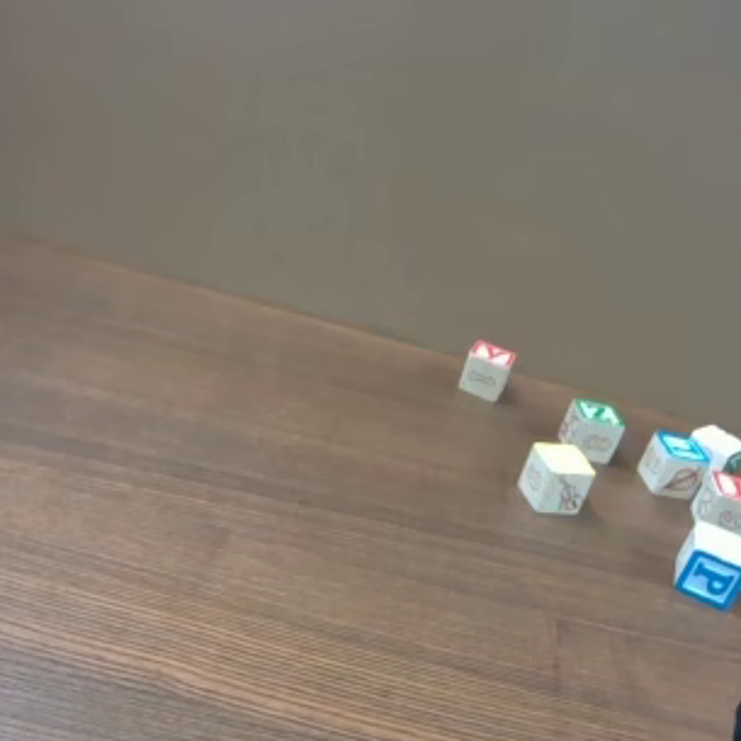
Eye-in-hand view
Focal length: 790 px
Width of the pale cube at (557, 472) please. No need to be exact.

4 cm

